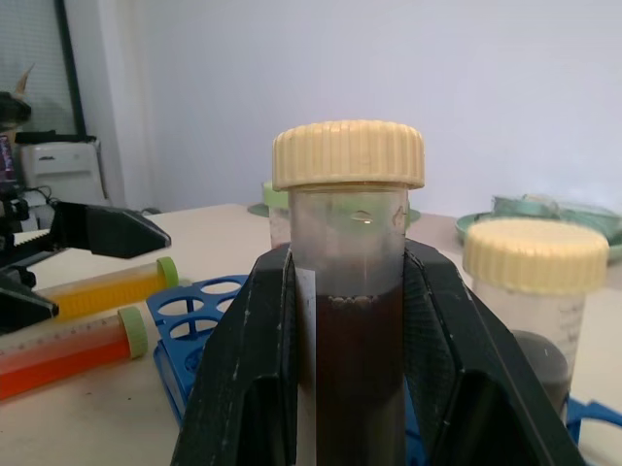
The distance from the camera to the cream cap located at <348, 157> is 2.8 in.
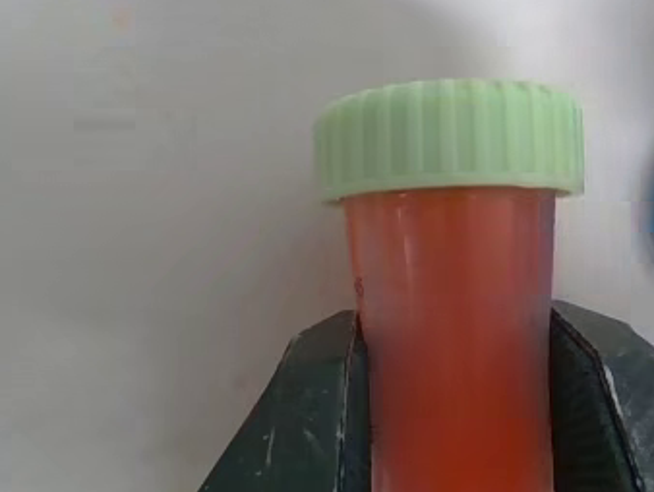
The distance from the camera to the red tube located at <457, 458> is 3.3 in.
